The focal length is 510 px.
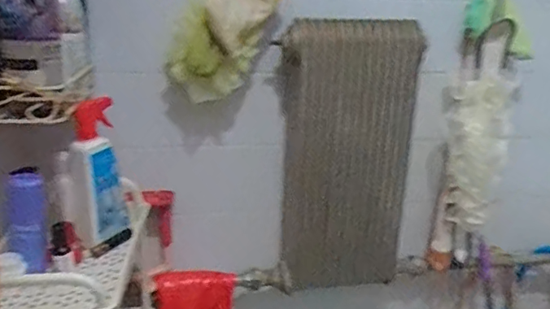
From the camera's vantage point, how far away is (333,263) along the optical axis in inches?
44.05

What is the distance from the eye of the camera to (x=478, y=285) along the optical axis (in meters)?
1.24

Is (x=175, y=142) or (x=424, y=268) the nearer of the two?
(x=175, y=142)

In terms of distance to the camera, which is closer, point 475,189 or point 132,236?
point 132,236

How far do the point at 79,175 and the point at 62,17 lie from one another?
0.793 feet

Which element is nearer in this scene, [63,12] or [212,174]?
[63,12]

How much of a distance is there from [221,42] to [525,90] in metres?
0.78

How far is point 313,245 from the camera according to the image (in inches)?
43.06

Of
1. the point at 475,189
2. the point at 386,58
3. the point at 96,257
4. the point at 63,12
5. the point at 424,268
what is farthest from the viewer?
the point at 424,268

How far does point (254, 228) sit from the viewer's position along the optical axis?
1164 millimetres

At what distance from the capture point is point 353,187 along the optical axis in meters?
1.04

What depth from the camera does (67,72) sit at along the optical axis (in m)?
0.80

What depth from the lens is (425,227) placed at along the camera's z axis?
44.65 inches

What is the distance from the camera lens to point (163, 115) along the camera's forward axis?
97.2 centimetres

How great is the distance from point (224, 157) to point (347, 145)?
26.4 cm

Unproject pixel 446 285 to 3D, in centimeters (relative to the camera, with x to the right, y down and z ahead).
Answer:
(40.3, 30.7, 121.0)

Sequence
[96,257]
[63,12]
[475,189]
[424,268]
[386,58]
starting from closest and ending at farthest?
[63,12]
[96,257]
[386,58]
[475,189]
[424,268]

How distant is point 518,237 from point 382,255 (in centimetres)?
49.0

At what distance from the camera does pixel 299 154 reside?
40.47 inches

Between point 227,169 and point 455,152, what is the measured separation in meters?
0.48

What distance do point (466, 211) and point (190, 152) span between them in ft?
1.94

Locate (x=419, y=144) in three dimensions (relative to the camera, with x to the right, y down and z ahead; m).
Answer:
(0.291, -0.020, 1.035)

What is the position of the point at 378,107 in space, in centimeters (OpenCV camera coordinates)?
(19.7, -8.9, 97.9)
